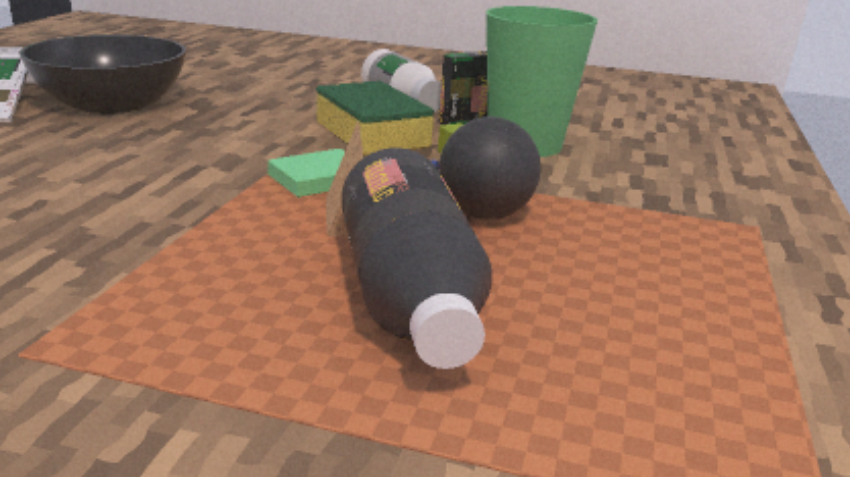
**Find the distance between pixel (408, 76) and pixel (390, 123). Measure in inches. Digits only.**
4.3

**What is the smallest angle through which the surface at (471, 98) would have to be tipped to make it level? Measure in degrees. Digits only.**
90

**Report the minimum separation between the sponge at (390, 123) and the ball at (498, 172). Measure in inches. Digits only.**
4.2

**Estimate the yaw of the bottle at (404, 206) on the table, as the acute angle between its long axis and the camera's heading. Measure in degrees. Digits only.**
12

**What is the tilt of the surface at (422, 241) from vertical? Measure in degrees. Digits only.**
57

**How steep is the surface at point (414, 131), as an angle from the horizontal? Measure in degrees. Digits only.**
89

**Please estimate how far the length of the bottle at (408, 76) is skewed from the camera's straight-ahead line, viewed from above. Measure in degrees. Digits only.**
33

